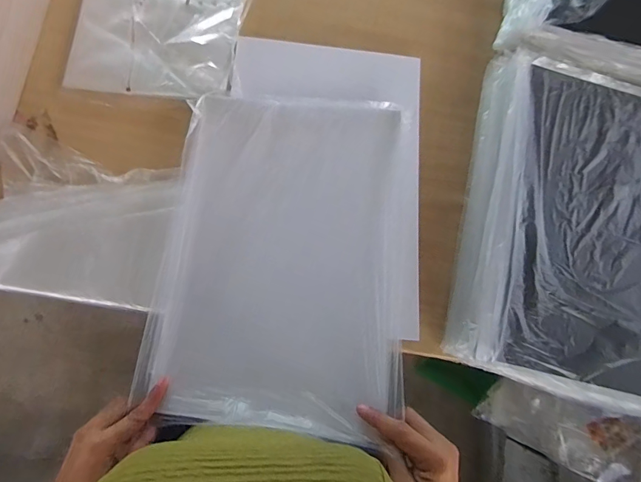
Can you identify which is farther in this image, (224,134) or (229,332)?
(224,134)

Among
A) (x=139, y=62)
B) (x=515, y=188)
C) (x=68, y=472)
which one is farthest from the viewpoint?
(x=139, y=62)

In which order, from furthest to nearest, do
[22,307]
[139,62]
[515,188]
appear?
[22,307], [139,62], [515,188]

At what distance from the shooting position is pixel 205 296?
0.429 meters

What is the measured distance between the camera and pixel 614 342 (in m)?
0.440

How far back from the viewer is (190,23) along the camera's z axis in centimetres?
51.0

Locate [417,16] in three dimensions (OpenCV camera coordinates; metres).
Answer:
(0.147, -0.340, 0.570)

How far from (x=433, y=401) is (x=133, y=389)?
1.052m

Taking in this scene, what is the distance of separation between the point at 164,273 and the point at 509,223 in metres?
0.401

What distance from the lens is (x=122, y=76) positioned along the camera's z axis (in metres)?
0.489

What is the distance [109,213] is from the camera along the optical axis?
44.8cm

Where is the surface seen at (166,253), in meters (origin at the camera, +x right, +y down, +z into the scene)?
(-0.181, 0.015, 0.437)

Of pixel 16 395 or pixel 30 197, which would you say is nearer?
pixel 30 197

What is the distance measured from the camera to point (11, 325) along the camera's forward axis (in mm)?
1289

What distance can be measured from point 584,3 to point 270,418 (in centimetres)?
64.5

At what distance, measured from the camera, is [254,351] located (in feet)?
1.341

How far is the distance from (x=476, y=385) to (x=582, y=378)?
0.943m

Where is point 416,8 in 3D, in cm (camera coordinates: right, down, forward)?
(14.6, -35.4, 57.3)

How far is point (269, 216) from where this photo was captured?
0.445m

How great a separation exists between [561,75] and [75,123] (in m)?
0.641

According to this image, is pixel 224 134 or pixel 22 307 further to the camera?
pixel 22 307

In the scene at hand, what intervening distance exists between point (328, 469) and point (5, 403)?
5.072 feet

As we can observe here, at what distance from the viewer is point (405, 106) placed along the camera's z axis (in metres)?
0.484
